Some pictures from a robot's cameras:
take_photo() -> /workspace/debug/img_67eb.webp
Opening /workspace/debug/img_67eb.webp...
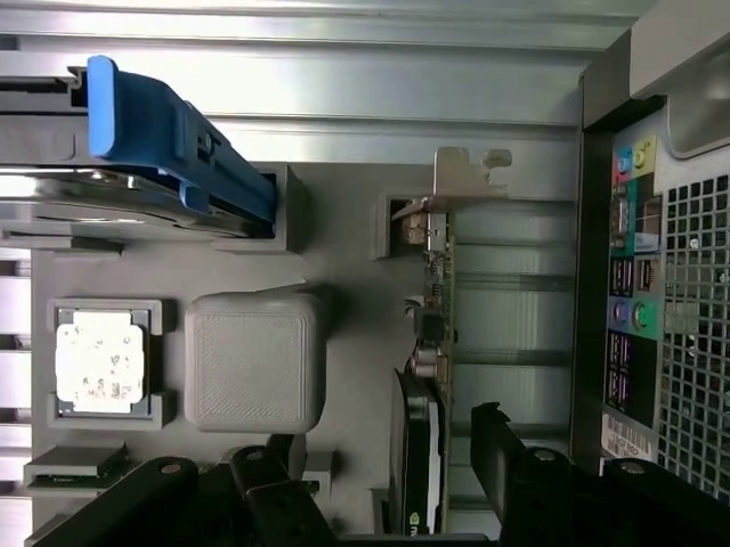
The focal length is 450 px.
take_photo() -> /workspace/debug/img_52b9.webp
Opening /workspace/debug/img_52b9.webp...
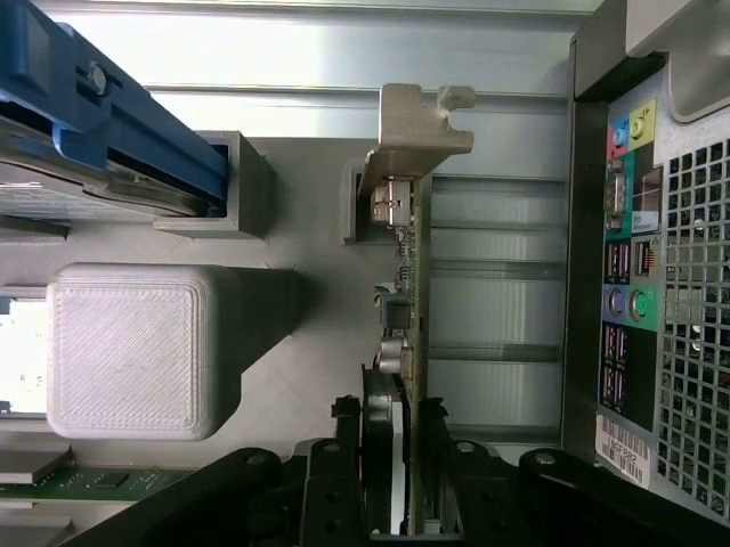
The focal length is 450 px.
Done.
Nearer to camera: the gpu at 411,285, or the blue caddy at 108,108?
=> blue caddy
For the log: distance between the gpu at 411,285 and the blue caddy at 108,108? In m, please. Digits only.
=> 0.089
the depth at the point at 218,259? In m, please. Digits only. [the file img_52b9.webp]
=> 0.211
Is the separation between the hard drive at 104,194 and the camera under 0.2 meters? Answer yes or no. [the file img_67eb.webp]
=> Yes.
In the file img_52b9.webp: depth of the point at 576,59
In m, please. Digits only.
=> 0.196
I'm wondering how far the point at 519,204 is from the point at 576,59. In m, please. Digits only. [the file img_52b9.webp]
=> 0.067
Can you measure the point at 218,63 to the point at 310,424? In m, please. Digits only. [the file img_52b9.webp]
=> 0.179
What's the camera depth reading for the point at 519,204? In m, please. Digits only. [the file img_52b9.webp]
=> 0.215
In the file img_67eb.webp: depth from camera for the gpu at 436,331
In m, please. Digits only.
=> 0.161
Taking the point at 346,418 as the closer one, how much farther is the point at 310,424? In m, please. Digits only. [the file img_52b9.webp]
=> 0.079
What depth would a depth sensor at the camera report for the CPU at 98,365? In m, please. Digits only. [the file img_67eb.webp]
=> 0.218
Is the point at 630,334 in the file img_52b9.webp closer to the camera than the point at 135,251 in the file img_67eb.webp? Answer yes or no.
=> Yes.
